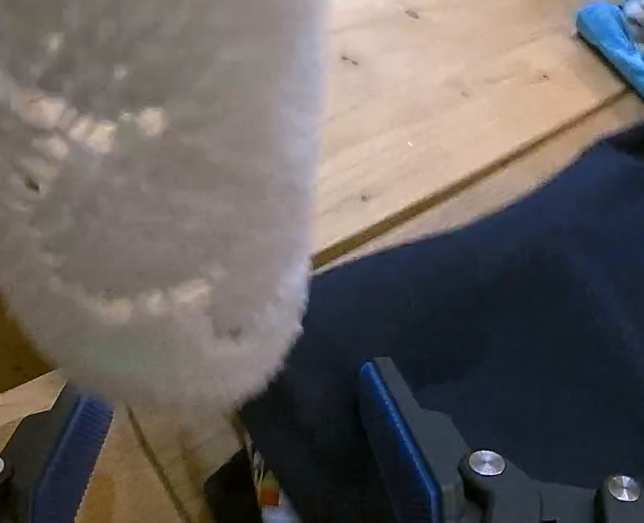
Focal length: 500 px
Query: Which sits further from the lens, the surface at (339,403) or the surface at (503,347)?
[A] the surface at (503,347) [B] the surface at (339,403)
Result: A
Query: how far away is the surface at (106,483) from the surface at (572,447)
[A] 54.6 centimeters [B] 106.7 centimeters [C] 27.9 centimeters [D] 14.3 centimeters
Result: D
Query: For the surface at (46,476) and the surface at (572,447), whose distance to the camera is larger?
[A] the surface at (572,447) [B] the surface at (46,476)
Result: A
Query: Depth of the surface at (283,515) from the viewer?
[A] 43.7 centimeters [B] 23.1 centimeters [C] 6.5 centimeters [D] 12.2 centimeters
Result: D
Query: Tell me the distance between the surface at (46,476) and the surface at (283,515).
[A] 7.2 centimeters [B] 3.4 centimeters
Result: A
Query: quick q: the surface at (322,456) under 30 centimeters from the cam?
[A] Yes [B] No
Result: A
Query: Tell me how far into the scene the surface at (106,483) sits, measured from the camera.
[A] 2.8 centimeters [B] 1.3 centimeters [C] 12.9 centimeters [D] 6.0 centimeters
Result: C
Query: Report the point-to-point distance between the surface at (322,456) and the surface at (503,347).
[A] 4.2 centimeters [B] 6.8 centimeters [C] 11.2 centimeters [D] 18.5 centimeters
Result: B
